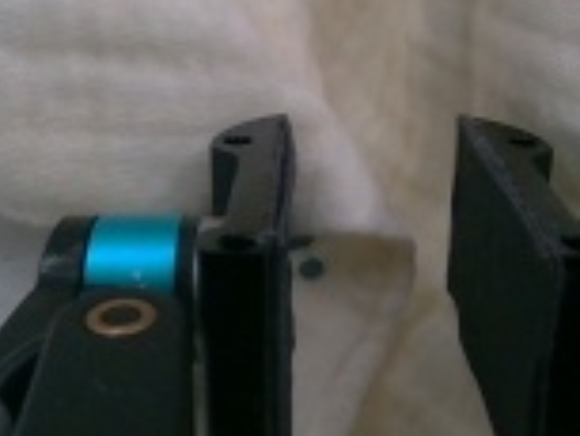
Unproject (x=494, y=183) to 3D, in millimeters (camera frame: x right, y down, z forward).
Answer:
(22, -4, 87)

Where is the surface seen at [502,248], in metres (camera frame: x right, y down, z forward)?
(0.022, 0.003, 0.084)

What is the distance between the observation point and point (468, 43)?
113 millimetres

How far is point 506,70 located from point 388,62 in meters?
0.020

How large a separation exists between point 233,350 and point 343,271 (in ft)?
0.101

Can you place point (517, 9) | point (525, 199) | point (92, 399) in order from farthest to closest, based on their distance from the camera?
point (517, 9) > point (525, 199) > point (92, 399)

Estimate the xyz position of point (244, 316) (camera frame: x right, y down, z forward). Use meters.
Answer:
(-0.004, 0.009, 0.075)

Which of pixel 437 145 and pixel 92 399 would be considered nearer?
pixel 92 399

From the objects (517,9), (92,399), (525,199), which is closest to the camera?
(92,399)

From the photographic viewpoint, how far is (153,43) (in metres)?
0.098

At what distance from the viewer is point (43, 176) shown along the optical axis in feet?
0.314

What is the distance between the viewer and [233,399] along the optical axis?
77 mm

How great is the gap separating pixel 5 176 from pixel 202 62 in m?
0.027

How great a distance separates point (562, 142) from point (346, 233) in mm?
29

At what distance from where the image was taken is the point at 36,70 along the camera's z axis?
0.316 ft

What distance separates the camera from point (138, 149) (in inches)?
3.85

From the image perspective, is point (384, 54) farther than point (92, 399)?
Yes

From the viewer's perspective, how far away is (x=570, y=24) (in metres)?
0.099

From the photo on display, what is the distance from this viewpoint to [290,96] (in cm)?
10.2

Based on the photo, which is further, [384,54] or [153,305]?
[384,54]

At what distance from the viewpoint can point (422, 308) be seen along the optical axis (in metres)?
0.103

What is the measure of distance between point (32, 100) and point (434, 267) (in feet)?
0.176
